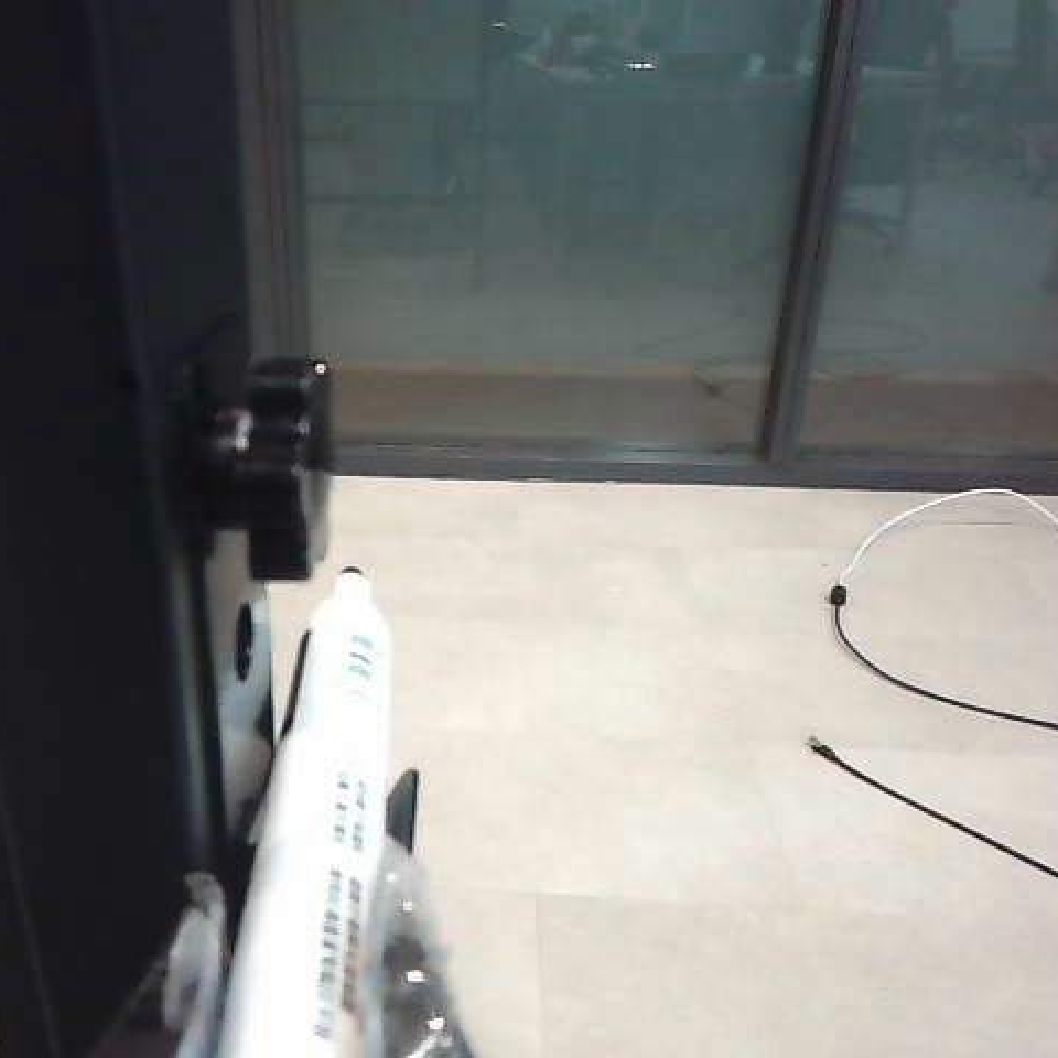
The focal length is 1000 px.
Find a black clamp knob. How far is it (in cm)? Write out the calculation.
Pixel: (272, 446)
Edges: (272, 360), (272, 578)
Apparent size = 578 - 360 = 218 px
Real size ≈ 2.1 cm
Depth = focal length · real size / apparent size = 1000 · 2.1 / 218 = 9.6 cm
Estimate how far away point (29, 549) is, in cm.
8.5
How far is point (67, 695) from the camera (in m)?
0.092
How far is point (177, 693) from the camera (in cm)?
9.0
